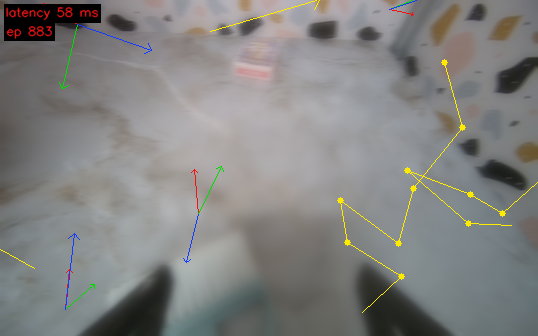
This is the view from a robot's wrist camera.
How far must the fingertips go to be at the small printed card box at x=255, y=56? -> 0.285 m
